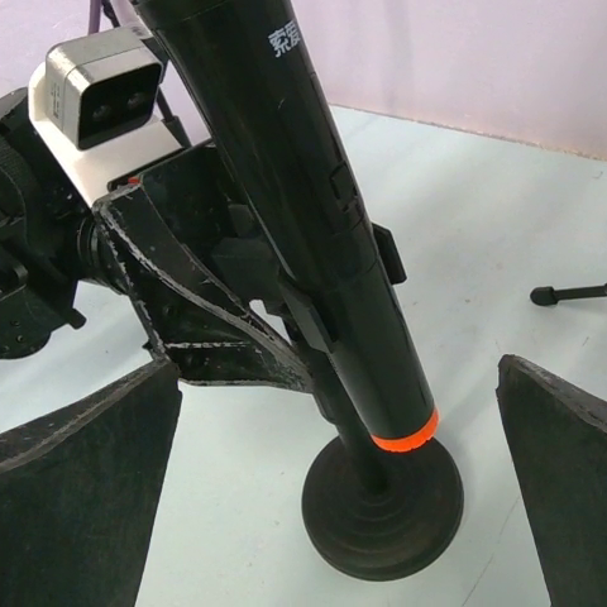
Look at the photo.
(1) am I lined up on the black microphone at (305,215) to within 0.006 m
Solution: No
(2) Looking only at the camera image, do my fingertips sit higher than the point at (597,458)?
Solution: Yes
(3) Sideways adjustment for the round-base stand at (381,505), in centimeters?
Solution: Right 2.8 cm
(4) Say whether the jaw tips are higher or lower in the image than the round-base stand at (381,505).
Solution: Higher
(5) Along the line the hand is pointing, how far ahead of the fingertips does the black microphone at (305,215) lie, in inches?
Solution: 1.9 in
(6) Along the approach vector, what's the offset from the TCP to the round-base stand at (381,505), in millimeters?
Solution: 44 mm
